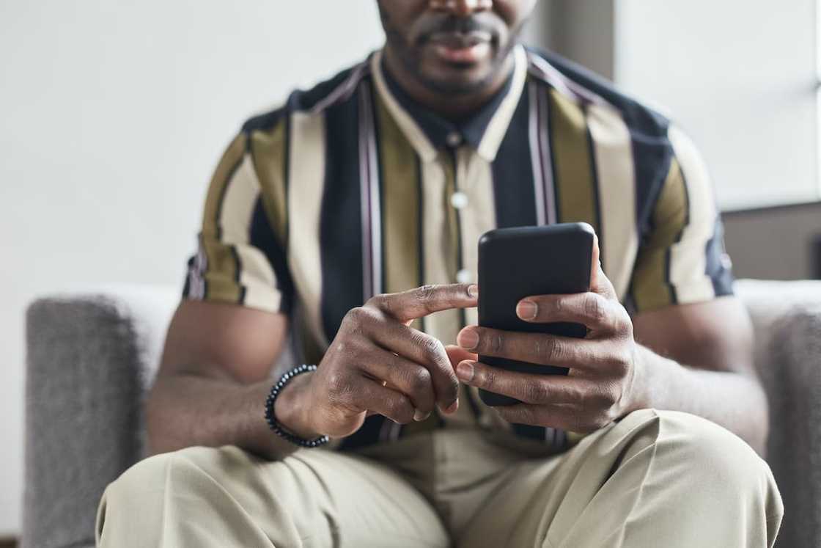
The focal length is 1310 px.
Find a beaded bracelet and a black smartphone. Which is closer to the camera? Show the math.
Beaded bracelet: pixel (273, 400), depth ≈ 99.3 cm
Black smartphone: pixel (529, 276), depth ≈ 87.3 cm
Depths: 87.3 < 99.3
Closer: black smartphone
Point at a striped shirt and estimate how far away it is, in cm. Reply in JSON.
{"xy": [443, 194], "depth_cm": 116.7}
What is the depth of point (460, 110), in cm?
121.7
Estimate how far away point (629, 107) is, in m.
1.194
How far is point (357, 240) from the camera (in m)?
1.155
